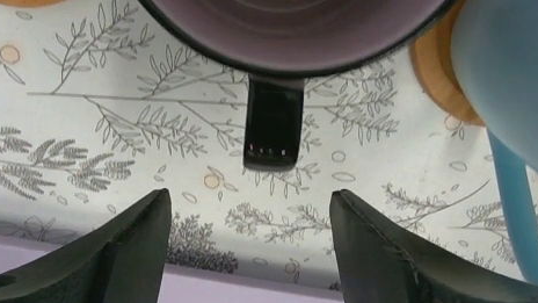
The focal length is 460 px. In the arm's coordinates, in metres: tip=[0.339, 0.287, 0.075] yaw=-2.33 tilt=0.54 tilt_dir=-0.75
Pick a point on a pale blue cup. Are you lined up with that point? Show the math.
Pale blue cup: at (535, 40)
Going straight down, the gripper lands at: (252, 136)
Offset right in the image ≈ 0.078 m
Offset up in the image ≈ 0.053 m
Image right, in the arm's axes = (cos(yaw), sin(yaw)) = (cos(-2.33), sin(-2.33)) = (-0.688, -0.725)
Image up, in the arm's axes = (-sin(yaw), cos(yaw)) = (0.725, -0.688)
Move = offset right · image right + offset up · image up = 0.078 · (-0.688, -0.725) + 0.053 · (0.725, -0.688) = (-0.015, -0.093) m
New position = tip + move = (0.339, 0.287) + (-0.015, -0.093) = (0.324, 0.194) m
Distance to move = √((-0.015)² + (-0.093)²) = 0.094 m
Lined up (within 0.02 m)? 0.094 ≥ 0.02, so no
